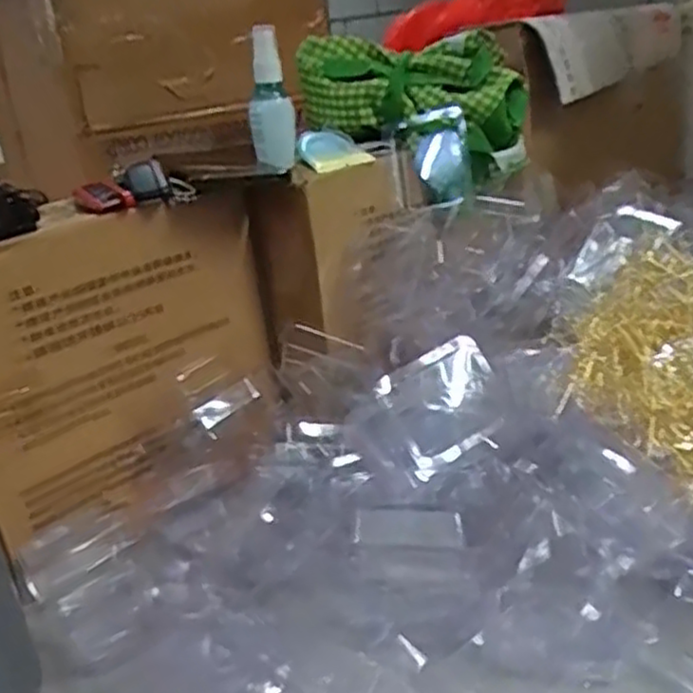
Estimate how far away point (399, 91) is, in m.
0.660
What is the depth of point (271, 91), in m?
0.649
